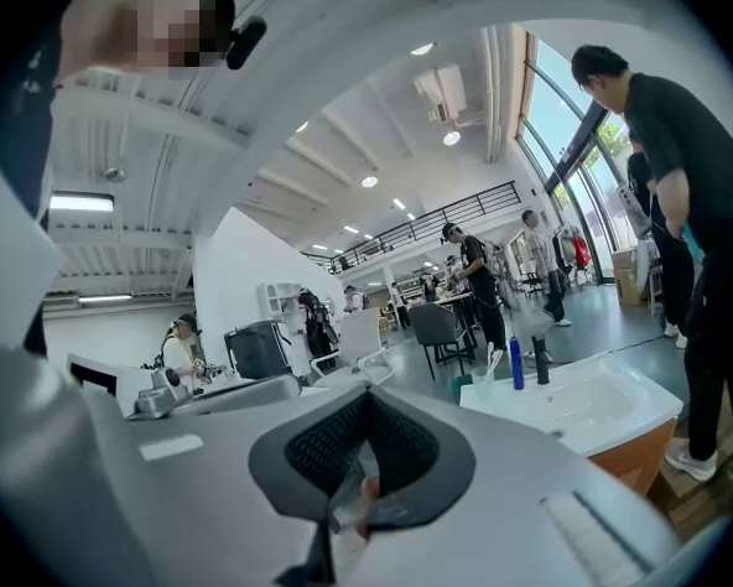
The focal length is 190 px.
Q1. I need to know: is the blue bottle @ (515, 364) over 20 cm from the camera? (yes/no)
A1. Yes

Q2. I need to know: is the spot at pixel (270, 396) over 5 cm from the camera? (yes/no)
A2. Yes

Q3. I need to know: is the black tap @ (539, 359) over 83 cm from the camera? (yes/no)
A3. No

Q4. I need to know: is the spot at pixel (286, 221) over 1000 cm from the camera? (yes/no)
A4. No

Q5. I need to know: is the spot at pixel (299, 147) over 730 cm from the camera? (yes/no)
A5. No

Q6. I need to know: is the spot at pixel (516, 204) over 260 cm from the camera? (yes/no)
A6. Yes

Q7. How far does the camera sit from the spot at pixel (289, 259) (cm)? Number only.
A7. 419

